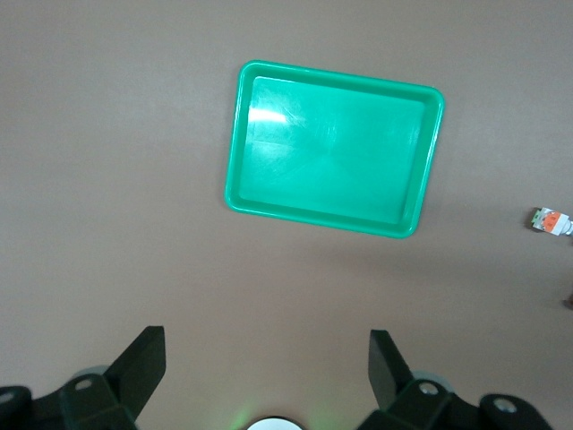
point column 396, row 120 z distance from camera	588 millimetres
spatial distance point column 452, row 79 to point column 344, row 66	181 millimetres
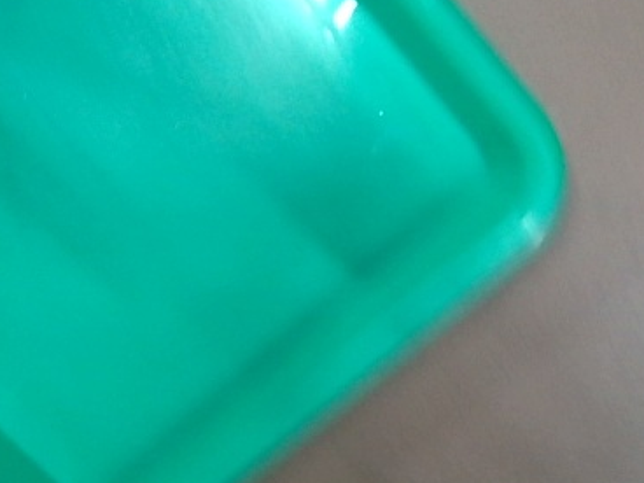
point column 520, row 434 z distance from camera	244 millimetres
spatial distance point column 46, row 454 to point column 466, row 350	172 millimetres
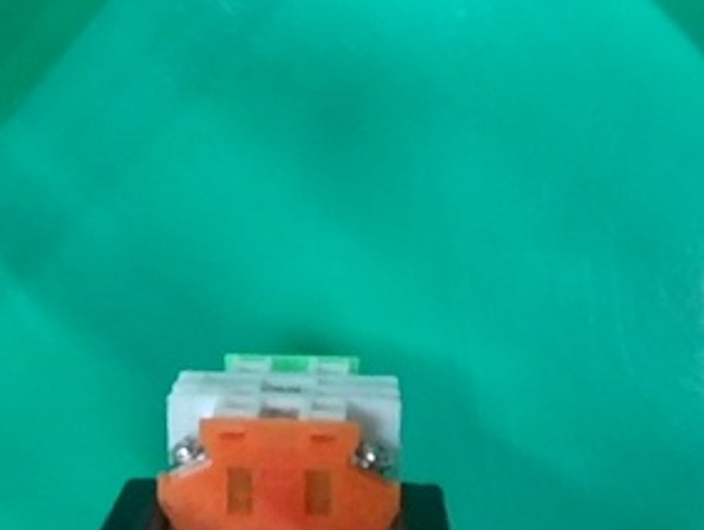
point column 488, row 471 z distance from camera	202 millimetres
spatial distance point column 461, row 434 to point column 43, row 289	93 millimetres
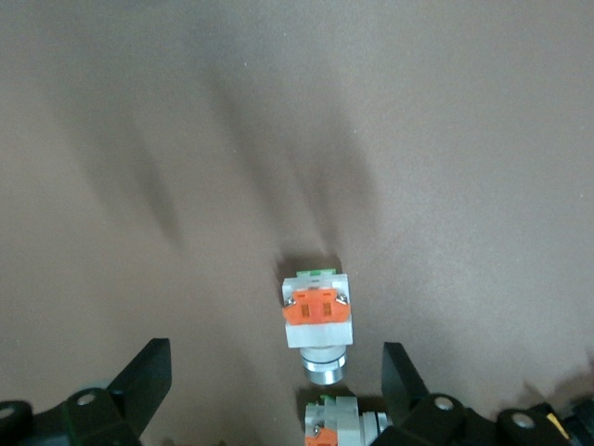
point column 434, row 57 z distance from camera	181 millimetres
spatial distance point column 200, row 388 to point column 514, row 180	238 millimetres
